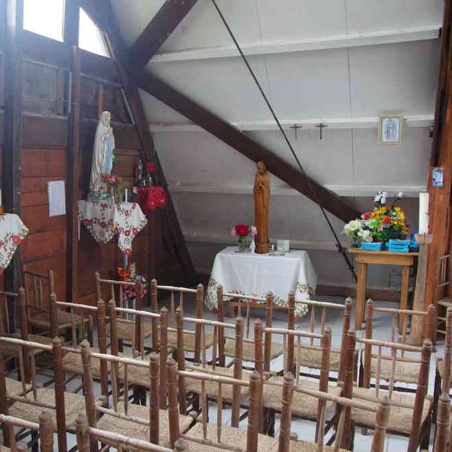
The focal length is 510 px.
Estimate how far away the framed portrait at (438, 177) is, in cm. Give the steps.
Edges: (438, 167), (437, 188)
Physical size ≈ 20.1 cm
Size in pixels = √((438 − 437)² + (188 − 167)²) = 21 px
Depth = focal length × physical size ÷ size in pixels = 510 × 20.1 ÷ 21 = 488.1 cm
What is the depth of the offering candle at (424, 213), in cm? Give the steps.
Edges: (423, 192), (423, 234)
Physical size ≈ 40.3 cm
Size in pixels = 234 − 192 = 42 px
Depth = focal length × physical size ÷ size in pixels = 510 × 40.3 ÷ 42 = 489.4 cm
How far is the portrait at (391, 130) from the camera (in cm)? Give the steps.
Edges: (391, 114), (391, 144)
Physical size ≈ 28.7 cm
Size in pixels = 144 − 114 = 30 px
Depth = focal length × physical size ÷ size in pixels = 510 × 28.7 ÷ 30 = 487.9 cm
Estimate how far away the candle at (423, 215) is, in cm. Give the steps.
Edges: (423, 192), (423, 234)
Physical size ≈ 40.2 cm
Size in pixels = 234 − 192 = 42 px
Depth = focal length × physical size ÷ size in pixels = 510 × 40.2 ÷ 42 = 488.1 cm
